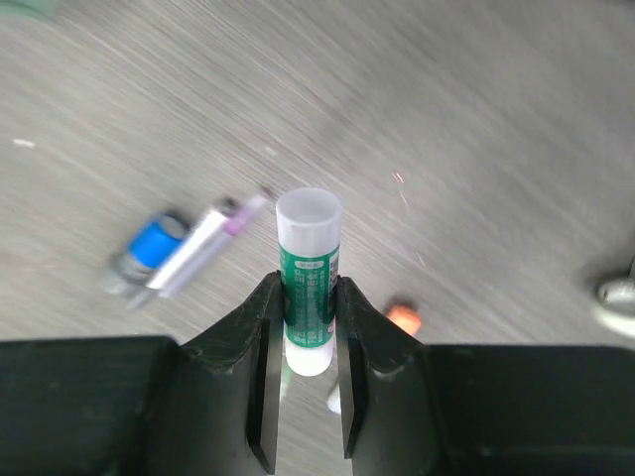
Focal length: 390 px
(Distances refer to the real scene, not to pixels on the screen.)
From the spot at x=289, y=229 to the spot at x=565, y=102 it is 21.9 cm.
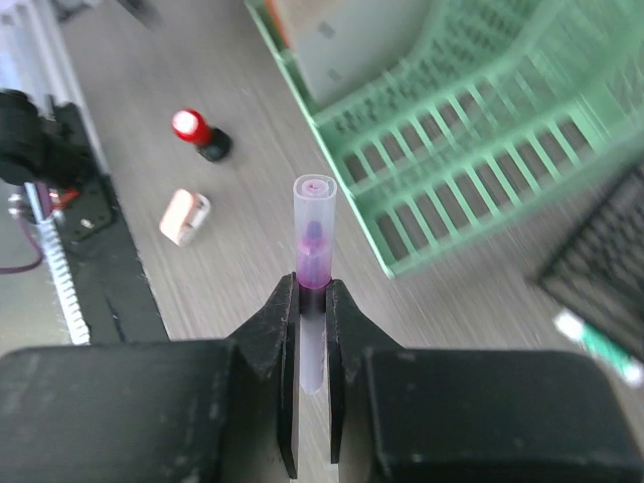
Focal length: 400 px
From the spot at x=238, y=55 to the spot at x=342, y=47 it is 25.1 cm.
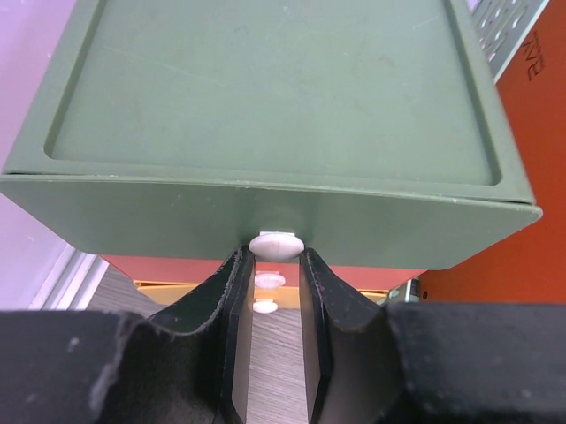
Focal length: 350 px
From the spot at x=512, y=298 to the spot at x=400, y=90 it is 15.7 cm.
